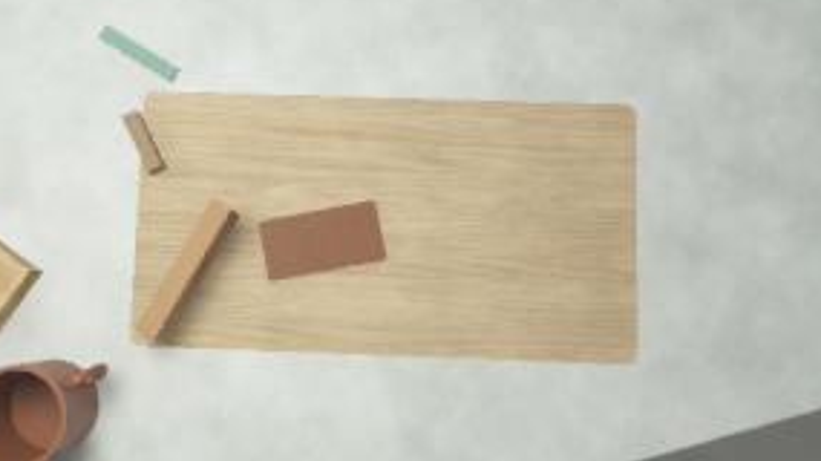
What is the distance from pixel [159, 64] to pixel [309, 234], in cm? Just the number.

23.7

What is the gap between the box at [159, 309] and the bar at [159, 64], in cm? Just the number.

14.0

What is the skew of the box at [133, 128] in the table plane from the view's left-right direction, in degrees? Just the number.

63

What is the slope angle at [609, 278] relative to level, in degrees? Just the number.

0

